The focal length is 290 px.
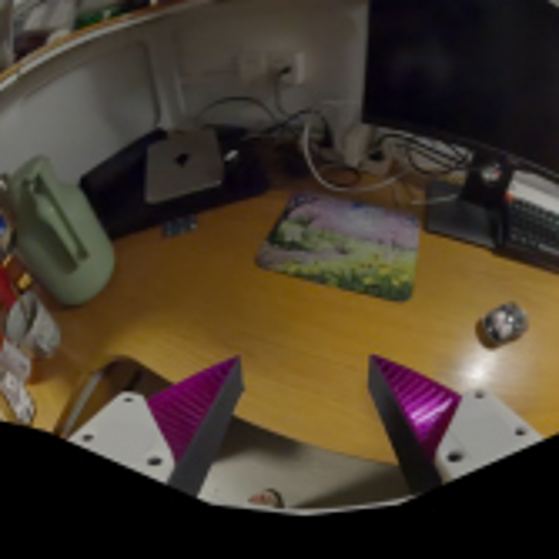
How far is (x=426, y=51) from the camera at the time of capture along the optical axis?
286mm

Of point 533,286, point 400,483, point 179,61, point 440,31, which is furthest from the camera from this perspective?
point 400,483

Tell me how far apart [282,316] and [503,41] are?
0.548 metres

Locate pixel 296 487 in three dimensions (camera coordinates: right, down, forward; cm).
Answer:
(4.2, 81.3, 91.8)

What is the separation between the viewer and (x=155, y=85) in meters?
0.706

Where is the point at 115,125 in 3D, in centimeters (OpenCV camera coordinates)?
(-51.2, -44.4, 69.0)

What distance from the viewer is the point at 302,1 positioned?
448 millimetres

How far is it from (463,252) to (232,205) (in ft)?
1.555

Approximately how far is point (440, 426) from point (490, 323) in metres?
0.379

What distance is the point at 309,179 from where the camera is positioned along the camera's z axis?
633 millimetres

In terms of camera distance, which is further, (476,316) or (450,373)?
(476,316)

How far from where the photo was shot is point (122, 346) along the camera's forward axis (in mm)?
417

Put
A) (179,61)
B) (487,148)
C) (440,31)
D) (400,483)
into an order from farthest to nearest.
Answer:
(400,483)
(179,61)
(487,148)
(440,31)

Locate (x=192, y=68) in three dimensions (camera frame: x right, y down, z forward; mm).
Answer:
(-285, -629, 692)

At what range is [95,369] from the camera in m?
0.397

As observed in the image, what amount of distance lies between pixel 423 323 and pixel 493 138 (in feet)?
1.058

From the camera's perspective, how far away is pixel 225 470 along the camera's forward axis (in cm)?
97.7

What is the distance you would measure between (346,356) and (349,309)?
77 mm

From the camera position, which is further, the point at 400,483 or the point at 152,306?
the point at 400,483

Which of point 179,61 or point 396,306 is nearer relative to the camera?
point 396,306

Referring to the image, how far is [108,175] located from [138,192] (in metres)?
0.105

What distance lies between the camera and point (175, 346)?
414 millimetres

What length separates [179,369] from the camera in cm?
39.0
